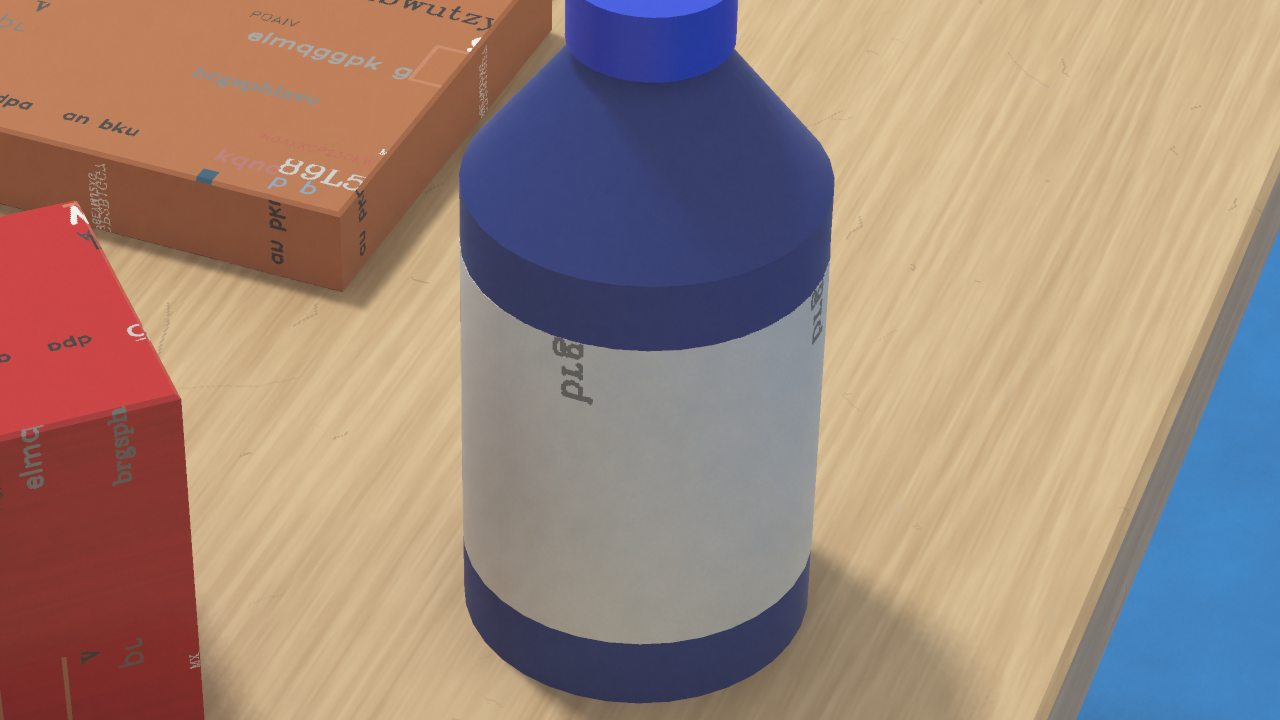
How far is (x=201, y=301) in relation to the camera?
2.529 feet

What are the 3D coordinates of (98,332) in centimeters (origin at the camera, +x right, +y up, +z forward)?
(-9.6, 0.5, 63.2)

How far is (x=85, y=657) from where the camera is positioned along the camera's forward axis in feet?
2.113

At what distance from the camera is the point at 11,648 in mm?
636

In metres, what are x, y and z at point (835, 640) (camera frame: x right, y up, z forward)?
(0.038, -0.054, 0.688)

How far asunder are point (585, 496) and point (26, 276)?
0.109 m

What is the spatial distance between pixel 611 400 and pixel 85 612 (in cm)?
10.2

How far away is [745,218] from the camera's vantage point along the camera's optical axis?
61.8 centimetres

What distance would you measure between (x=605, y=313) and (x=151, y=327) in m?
0.175

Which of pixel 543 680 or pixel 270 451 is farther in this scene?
pixel 270 451

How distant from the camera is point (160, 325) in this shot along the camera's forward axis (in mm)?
764

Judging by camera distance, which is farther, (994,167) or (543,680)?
(994,167)

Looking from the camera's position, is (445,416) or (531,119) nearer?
(531,119)

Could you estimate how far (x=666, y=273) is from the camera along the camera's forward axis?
2.013 feet

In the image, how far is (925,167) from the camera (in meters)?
0.818

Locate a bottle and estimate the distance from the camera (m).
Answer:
(642, 359), 0.623 m

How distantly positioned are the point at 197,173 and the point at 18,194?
1.88 inches

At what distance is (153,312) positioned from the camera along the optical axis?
76.7 centimetres
